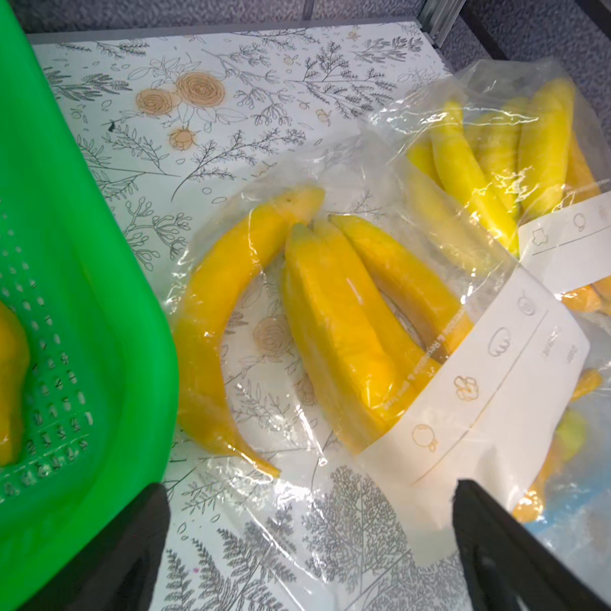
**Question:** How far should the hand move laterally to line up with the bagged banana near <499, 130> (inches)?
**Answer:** 5.8 in right, more or less.

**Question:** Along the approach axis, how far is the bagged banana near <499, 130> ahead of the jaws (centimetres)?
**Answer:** Looks like 22.6 cm.

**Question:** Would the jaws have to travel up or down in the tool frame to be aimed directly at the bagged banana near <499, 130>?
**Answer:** You'd move up.

